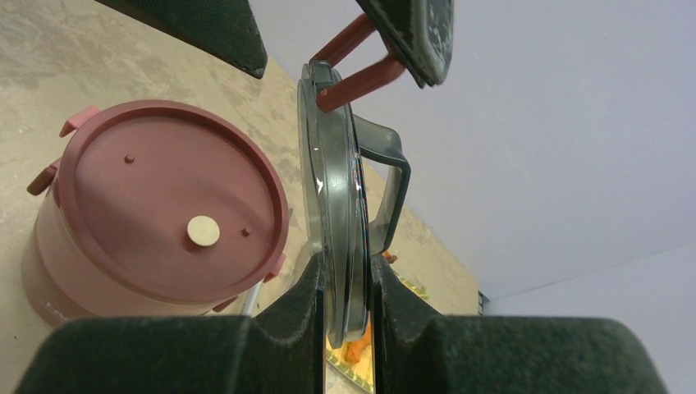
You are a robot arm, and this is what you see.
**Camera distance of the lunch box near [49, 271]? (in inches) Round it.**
9 in

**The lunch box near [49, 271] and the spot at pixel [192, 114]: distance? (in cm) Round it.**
14 cm

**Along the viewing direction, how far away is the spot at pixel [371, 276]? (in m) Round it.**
0.12 m

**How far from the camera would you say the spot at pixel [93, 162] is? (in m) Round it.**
0.21 m

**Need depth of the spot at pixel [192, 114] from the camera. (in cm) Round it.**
26 cm

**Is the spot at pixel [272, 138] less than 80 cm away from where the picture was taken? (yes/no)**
Yes

